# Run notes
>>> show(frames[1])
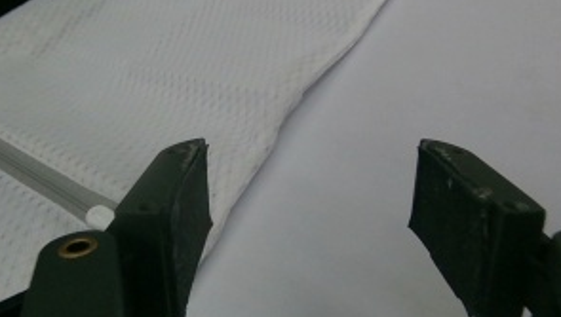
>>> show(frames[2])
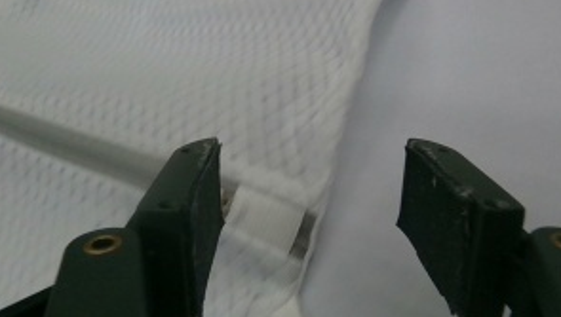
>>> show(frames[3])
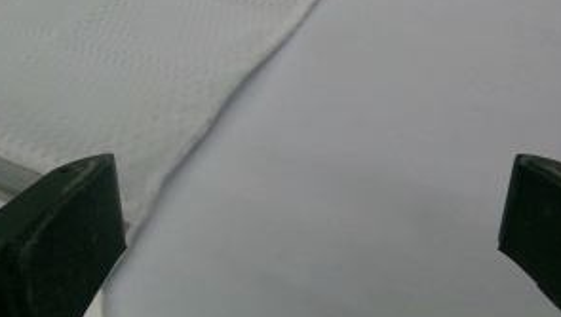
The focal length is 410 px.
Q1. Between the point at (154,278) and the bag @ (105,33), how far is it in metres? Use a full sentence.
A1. The 3D distance between the bag @ (105,33) and the point at (154,278) comes to 0.199 metres.

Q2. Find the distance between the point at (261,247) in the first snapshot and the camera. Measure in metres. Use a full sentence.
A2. Relative to the camera, the point at (261,247) in the first snapshot sits at a depth of 0.183 metres.

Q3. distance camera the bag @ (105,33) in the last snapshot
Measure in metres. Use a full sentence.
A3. Relative to the camera, the bag @ (105,33) in the last snapshot sits at a depth of 0.288 metres.

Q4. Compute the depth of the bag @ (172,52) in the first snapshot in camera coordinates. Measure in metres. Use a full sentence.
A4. From the lens, the bag @ (172,52) in the first snapshot is about 0.329 metres away.

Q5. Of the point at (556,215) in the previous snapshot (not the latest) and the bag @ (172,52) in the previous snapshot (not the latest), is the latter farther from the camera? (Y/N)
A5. Y.

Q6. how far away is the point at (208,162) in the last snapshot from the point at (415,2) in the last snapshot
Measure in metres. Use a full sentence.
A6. The distance separating the point at (415,2) in the last snapshot and the point at (208,162) in the last snapshot is roughly 0.182 metres.

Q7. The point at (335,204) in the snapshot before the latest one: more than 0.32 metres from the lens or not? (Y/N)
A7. N.

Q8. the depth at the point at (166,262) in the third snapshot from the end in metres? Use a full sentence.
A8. The range from the camera to the point at (166,262) in the third snapshot from the end is 0.072 metres.

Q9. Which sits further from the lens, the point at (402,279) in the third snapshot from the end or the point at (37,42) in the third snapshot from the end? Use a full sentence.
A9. Between the point at (37,42) in the third snapshot from the end and the point at (402,279) in the third snapshot from the end, the greater distance from the camera belongs to the point at (37,42) in the third snapshot from the end.

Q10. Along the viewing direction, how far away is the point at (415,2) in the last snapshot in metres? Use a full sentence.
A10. The image puts the point at (415,2) in the last snapshot at a depth of 0.275 metres.

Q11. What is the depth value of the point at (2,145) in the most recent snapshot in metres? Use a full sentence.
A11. The range from the camera to the point at (2,145) in the most recent snapshot is 0.219 metres.

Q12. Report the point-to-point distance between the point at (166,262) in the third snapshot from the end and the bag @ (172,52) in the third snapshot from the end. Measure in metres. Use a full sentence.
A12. A string stretched from the point at (166,262) in the third snapshot from the end to the bag @ (172,52) in the third snapshot from the end would measure 0.285 metres.

